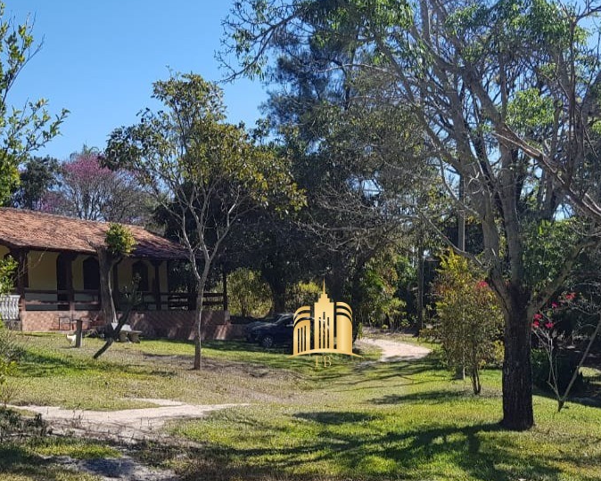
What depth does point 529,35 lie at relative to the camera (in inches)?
439

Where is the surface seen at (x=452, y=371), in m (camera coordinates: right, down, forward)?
(4.40, 3.80, 24.41)

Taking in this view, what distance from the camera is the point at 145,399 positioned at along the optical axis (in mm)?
14541

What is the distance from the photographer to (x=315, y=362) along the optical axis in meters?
27.5

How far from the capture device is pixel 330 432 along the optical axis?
12797mm

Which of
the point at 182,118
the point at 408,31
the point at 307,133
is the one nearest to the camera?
the point at 408,31

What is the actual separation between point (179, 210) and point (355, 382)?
1292 centimetres

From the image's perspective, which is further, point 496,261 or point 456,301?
point 456,301

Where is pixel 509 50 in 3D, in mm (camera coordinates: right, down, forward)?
(2832, -2559, 11803)

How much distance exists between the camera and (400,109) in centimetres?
1464

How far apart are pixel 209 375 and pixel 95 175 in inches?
1277

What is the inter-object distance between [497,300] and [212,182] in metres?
8.47

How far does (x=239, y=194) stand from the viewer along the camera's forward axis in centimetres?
2480

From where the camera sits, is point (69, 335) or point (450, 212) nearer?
point (450, 212)

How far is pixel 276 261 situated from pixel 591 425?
21.2 metres

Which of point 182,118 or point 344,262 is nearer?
point 182,118

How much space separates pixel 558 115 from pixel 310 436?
339 inches

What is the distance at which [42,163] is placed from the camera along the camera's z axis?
44.5 metres

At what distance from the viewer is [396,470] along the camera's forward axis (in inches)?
382

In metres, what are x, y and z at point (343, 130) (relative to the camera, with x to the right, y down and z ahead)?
(0.91, -2.27, 18.11)

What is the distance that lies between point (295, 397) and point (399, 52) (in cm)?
892

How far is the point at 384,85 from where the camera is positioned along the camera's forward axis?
14.3 m

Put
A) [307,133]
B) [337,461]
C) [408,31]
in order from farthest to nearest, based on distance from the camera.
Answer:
1. [307,133]
2. [408,31]
3. [337,461]
